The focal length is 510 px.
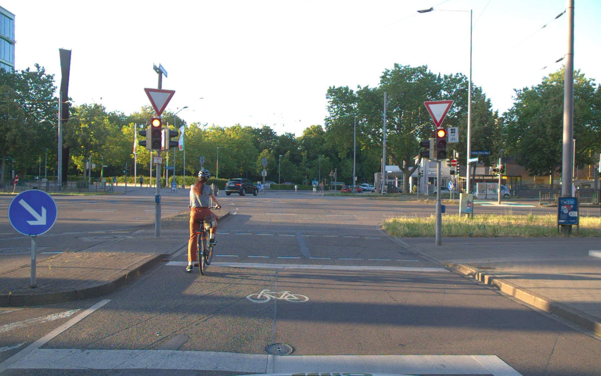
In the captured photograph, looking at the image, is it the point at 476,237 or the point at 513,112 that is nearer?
the point at 476,237

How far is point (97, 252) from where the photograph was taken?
1113 centimetres

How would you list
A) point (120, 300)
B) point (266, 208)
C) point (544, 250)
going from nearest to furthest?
point (120, 300)
point (544, 250)
point (266, 208)

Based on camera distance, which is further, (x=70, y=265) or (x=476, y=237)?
(x=476, y=237)

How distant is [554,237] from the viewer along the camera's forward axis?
1621 cm

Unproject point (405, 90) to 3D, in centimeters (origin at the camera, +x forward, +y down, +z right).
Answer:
(6288, -1117, 1240)

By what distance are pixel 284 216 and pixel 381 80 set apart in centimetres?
4926

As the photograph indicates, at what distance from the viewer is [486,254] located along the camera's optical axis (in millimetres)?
11894

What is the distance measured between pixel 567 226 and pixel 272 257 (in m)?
11.2

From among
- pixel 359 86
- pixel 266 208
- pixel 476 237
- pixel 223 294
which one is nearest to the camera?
pixel 223 294

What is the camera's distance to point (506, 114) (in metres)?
69.9

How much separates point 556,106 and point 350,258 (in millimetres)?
57773

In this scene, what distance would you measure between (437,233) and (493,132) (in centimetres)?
4679

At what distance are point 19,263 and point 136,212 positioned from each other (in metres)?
14.5

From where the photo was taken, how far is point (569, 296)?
7033 millimetres

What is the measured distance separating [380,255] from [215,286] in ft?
17.5

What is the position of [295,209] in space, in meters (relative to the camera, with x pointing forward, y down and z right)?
(28.42, 1.30, -0.59)

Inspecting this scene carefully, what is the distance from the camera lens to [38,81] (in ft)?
227

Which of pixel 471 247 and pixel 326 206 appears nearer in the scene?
pixel 471 247

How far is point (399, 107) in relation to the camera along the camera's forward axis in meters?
68.0

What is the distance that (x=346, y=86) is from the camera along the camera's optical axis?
69049 mm

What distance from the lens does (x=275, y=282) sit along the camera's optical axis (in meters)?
8.31

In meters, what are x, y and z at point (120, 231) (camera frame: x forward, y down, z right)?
(16.11, 1.40, -5.91)
